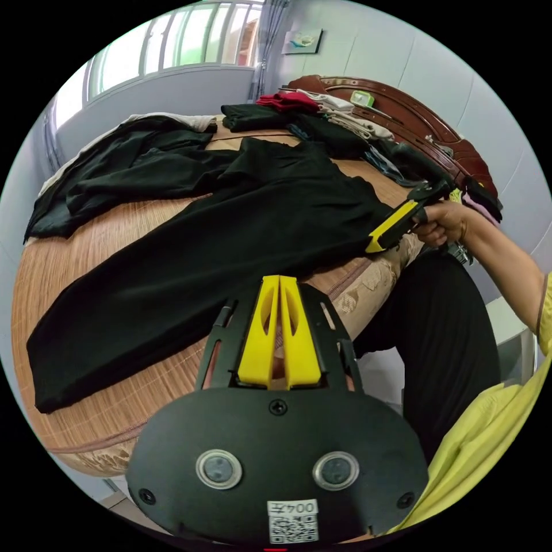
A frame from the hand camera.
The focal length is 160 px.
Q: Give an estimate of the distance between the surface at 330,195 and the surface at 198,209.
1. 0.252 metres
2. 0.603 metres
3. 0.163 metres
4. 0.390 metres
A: 4
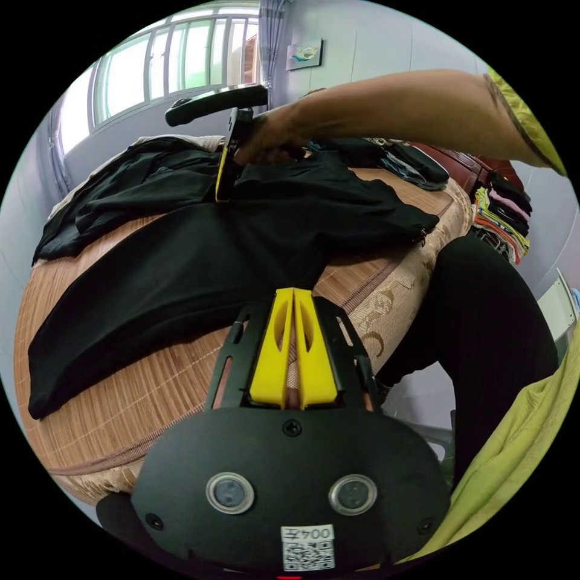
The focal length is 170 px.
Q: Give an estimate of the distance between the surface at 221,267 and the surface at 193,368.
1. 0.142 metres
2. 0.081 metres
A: 1
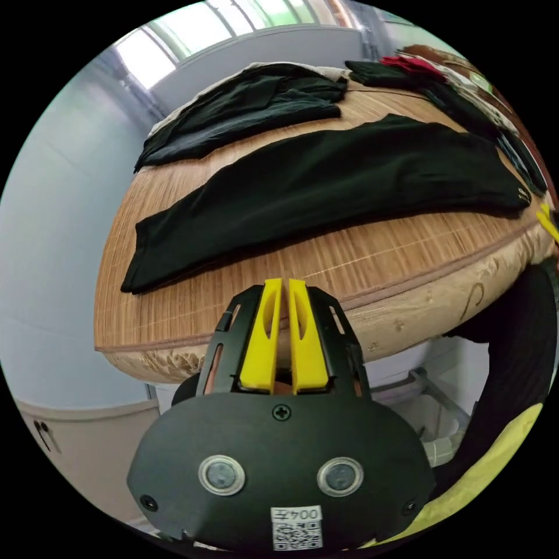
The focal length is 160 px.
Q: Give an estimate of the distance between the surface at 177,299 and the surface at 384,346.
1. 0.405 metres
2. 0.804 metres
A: 1
